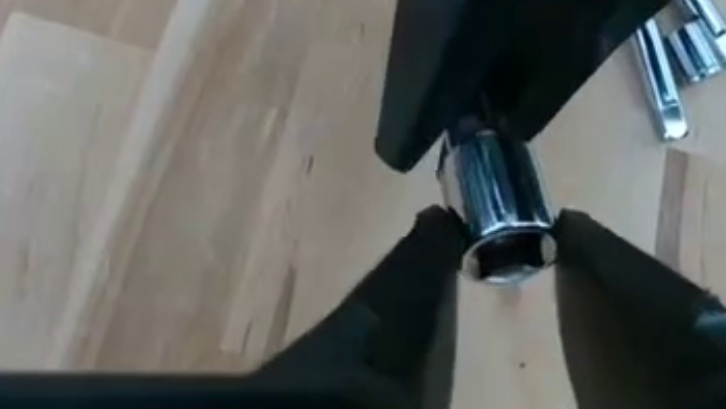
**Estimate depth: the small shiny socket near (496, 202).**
10 centimetres

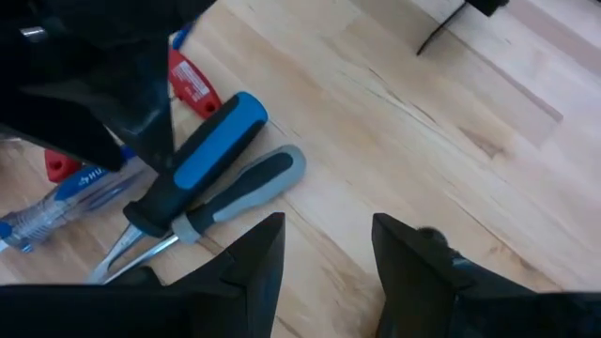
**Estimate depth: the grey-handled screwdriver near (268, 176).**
22 centimetres

